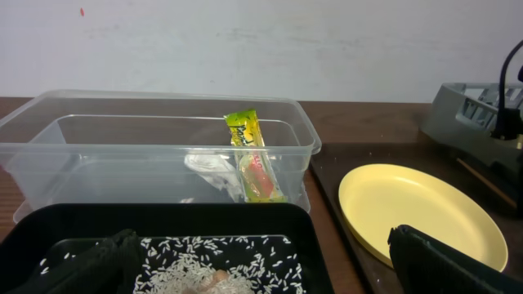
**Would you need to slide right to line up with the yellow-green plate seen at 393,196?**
Yes

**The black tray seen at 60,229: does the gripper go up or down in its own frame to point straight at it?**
down

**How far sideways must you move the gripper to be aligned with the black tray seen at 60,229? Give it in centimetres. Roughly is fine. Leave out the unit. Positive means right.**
-20

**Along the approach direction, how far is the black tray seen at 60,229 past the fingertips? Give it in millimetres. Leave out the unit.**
124

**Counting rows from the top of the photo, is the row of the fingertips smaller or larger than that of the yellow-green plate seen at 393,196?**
Larger

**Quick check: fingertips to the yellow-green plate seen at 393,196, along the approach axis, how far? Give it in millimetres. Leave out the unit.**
228

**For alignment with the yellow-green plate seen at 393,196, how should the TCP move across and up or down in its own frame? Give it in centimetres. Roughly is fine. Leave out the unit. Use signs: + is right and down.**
[18, 15]

